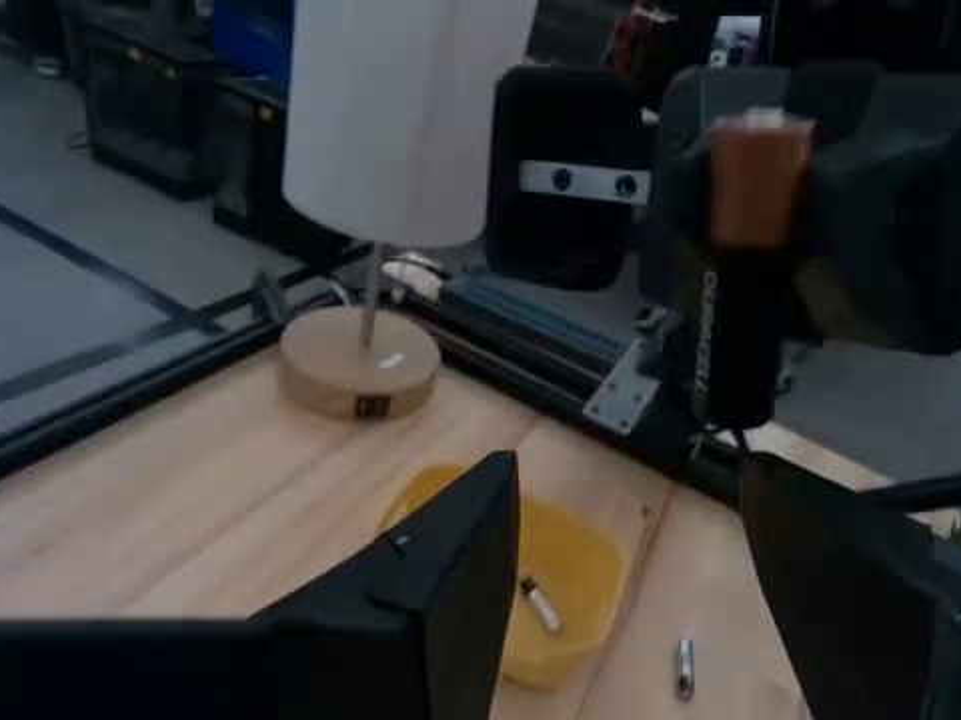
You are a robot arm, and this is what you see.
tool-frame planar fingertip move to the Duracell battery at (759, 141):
right 2 cm / up 5 cm
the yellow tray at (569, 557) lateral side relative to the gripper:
left
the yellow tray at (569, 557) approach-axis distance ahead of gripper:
29 cm
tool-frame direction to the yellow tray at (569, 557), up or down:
down
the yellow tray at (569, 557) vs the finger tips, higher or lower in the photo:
lower
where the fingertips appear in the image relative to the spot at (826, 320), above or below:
below
